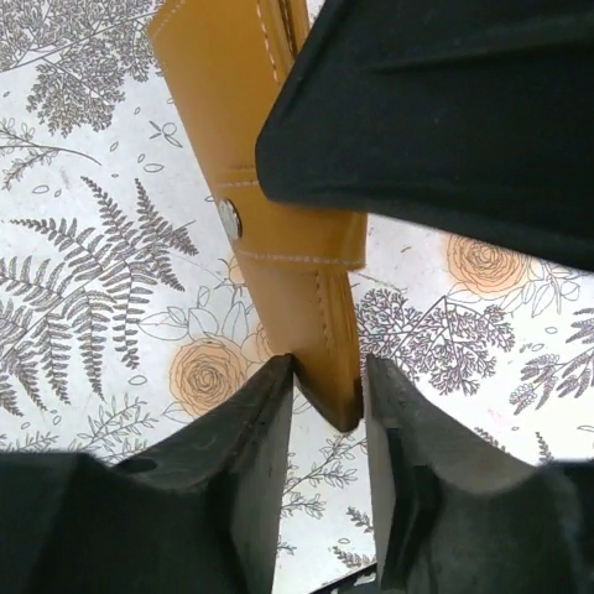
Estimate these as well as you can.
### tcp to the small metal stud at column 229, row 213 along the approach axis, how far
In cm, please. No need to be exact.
2 centimeters

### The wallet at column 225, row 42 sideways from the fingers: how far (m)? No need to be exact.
0.02 meters left

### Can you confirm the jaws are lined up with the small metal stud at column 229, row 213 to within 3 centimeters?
no

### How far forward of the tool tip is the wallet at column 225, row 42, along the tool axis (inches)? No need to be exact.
1 inch

